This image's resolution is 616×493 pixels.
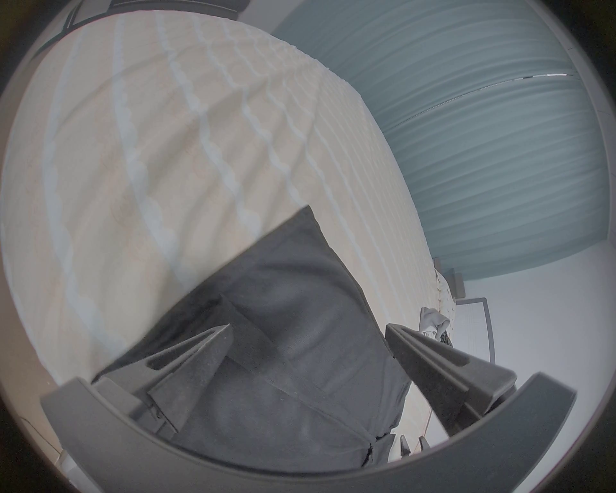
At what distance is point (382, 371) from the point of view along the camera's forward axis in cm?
27.8

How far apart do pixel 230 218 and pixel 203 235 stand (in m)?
0.029

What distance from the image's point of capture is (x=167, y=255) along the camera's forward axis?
100mm

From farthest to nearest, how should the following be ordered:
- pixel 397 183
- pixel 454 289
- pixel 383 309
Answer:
pixel 454 289, pixel 397 183, pixel 383 309

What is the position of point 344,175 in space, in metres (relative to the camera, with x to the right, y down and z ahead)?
(0.074, -0.144, 0.315)

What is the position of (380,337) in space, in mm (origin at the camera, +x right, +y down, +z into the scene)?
(142, 178, 286)

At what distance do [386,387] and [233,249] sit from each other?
42.1cm

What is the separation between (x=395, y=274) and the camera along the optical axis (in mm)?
412

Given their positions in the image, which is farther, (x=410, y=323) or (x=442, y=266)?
(x=442, y=266)

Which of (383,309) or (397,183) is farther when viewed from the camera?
(397,183)

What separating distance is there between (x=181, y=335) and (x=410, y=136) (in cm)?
166.6

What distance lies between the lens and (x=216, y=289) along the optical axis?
0.119m

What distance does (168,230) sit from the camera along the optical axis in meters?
0.103

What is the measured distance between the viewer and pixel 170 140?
0.346 feet

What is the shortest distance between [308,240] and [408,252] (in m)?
0.531

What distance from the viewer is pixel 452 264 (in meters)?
1.428

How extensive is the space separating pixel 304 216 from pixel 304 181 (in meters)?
0.058

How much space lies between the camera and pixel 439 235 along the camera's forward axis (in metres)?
1.373

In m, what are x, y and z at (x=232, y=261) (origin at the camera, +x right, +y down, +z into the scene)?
(-0.064, 0.012, 0.134)

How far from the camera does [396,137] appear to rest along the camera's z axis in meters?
1.142

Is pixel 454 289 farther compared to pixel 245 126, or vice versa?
pixel 454 289

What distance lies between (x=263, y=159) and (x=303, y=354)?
226 mm

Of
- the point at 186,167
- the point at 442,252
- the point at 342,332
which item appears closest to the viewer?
the point at 186,167
